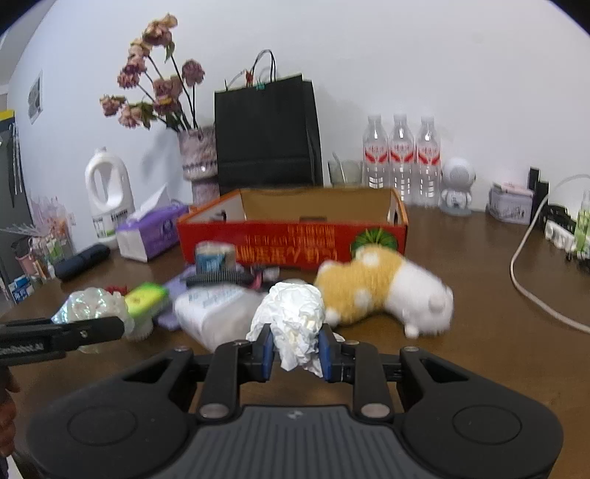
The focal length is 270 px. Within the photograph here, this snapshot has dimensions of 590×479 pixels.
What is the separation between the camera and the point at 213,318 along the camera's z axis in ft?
0.735

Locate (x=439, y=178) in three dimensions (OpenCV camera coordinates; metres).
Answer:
(0.337, -0.206, 0.562)

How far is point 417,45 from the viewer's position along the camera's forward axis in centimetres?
45.3

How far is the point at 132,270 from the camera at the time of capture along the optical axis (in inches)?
16.98

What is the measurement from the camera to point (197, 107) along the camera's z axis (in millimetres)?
729

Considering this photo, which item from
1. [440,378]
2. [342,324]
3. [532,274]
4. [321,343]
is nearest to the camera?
[440,378]

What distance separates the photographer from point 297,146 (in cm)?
58.1

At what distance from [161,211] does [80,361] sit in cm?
33.3

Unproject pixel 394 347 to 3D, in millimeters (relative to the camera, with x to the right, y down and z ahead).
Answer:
(89, 74, 230)

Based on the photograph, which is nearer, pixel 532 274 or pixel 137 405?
pixel 137 405

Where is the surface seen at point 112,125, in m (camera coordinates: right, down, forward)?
(-0.801, -0.608, 0.877)

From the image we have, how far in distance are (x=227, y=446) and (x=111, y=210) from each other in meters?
0.651

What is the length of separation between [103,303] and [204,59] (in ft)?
2.720

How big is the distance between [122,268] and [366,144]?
23.22 inches

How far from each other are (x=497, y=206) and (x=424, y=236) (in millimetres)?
272

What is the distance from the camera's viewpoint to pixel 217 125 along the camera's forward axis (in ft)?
2.019

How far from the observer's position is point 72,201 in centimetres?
121.5

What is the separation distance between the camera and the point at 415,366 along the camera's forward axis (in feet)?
0.250

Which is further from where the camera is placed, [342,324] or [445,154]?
[445,154]

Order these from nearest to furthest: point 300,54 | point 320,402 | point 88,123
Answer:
point 320,402 < point 300,54 < point 88,123

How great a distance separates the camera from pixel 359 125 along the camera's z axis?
2.011ft

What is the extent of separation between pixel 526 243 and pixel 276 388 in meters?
0.515

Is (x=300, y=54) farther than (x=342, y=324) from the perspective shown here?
Yes
